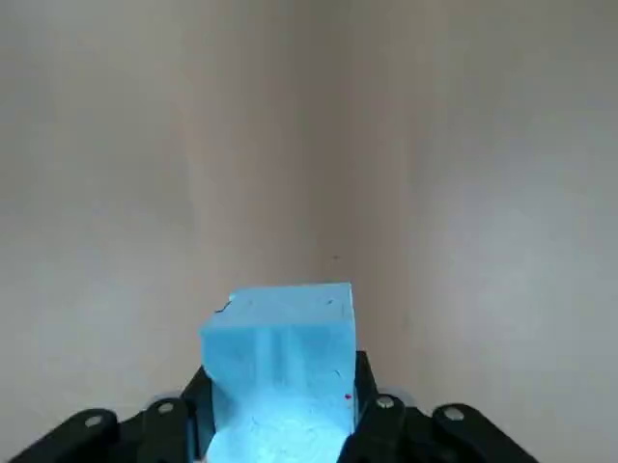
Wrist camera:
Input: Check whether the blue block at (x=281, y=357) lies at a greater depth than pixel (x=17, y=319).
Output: no
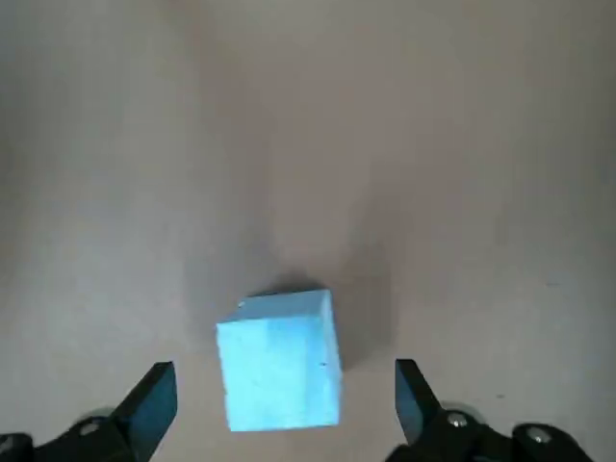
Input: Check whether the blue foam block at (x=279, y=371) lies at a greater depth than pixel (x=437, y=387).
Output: no
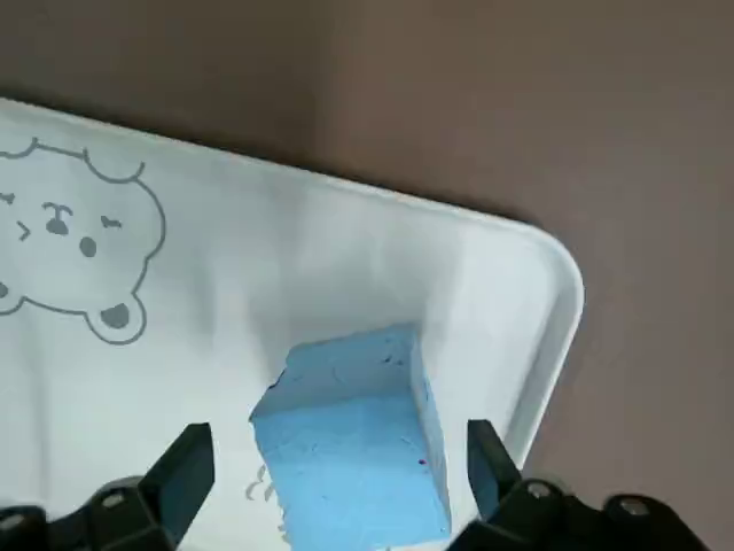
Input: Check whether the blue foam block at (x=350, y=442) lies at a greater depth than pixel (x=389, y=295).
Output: no
